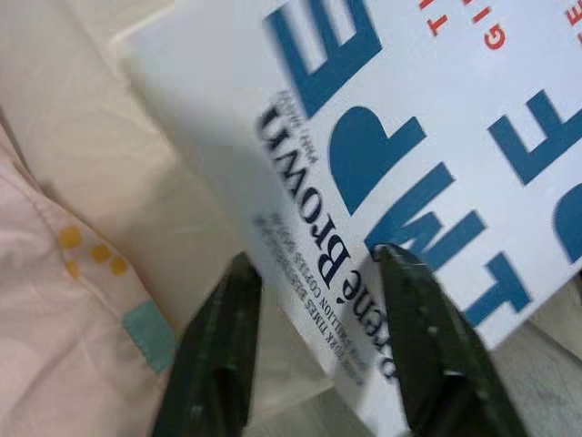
### Say the depth of point 385,273. In cm, please.
9 centimeters

### Could you estimate how far point 555,27 is from the camera in cm?
12 centimeters

### What's the camera depth reading for point 240,350 in cm?
7 centimeters

### Distance of point 489,177 from the lens in cm?
13 centimeters

### Is it more than 5.4 centimeters from the camera to point 379,402?
yes

### Tell me the distance from the camera to point 402,158. In cm, please.
12 centimeters

